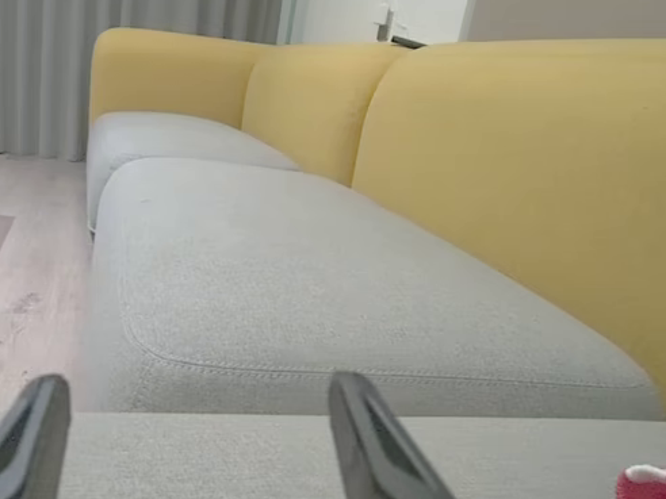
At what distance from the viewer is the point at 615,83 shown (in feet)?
3.222

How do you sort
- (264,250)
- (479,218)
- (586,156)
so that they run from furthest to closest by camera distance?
(479,218) → (586,156) → (264,250)

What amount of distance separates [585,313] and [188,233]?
51.9 centimetres

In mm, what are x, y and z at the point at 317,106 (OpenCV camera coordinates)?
(-50, -397, 1953)

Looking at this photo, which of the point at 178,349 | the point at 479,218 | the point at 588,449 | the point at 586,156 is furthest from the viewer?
the point at 479,218

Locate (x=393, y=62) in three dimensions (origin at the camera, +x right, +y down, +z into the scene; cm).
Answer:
(13.4, -44.0, 171.2)

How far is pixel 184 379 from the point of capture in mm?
547

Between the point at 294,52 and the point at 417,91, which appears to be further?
the point at 294,52

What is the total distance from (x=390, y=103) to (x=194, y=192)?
2.073ft

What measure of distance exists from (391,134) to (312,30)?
5.821ft

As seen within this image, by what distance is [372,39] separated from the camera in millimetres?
2489

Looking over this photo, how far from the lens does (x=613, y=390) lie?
27.60 inches

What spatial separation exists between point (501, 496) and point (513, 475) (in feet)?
0.104

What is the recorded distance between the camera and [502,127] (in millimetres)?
1166

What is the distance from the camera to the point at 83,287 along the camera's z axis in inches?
63.27

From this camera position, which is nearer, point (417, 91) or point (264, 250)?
point (264, 250)

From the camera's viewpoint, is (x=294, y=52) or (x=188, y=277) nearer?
(x=188, y=277)

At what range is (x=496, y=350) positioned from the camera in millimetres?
671

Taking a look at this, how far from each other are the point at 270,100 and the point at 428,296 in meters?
1.805

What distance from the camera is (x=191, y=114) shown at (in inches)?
108.85

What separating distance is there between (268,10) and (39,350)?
281.4 centimetres

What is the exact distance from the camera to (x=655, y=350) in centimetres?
81.9

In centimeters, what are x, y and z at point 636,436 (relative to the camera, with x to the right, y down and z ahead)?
(19.8, 12.5, 46.7)
